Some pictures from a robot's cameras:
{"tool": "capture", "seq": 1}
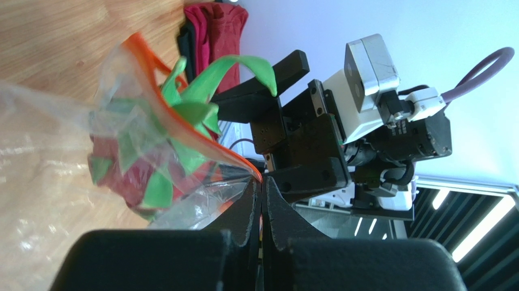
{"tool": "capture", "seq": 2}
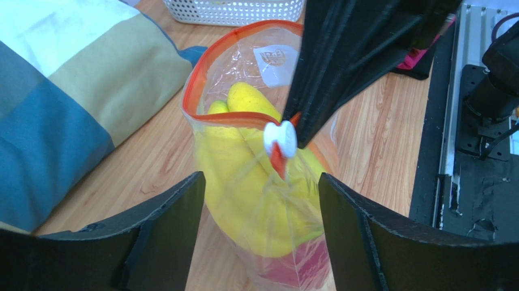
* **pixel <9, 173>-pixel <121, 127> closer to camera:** pixel <9, 173>
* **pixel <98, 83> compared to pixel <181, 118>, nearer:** pixel <98, 83>
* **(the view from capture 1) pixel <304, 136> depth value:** 223 millimeters
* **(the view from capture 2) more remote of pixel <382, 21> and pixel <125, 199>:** pixel <125, 199>
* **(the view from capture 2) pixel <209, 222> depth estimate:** 369 millimeters
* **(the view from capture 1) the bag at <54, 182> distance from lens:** 253 millimeters
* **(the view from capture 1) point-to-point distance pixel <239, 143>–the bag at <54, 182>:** 628 millimeters
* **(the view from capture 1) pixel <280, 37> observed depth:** 687 millimeters
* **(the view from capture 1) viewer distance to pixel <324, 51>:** 688 millimeters
